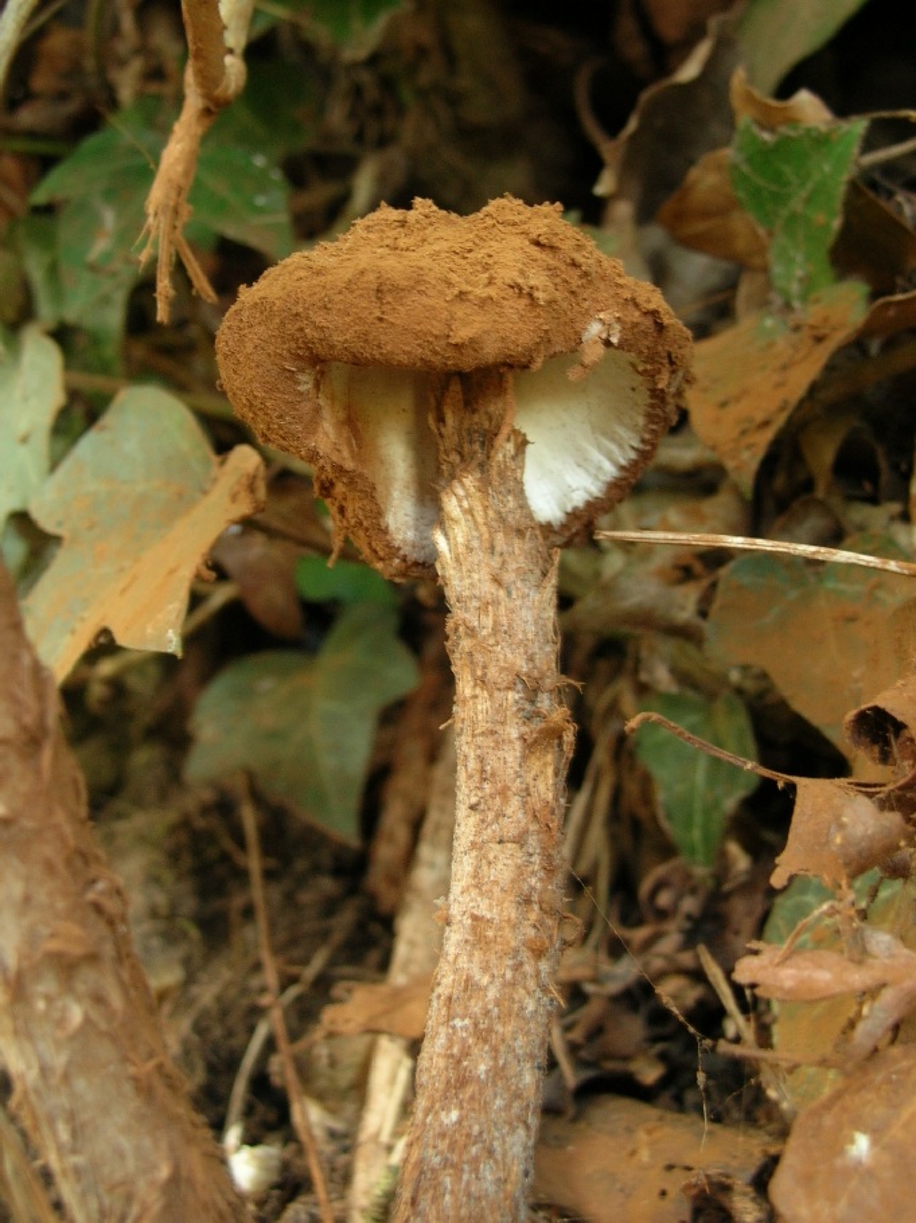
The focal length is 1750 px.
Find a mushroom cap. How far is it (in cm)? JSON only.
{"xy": [443, 331], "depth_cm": 17.0}
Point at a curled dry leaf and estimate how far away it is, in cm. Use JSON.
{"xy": [132, 527], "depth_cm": 22.7}
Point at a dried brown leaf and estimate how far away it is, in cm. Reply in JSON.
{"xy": [774, 379], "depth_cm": 21.7}
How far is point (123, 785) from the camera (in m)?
0.272
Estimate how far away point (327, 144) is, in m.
0.279
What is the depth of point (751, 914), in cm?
21.2
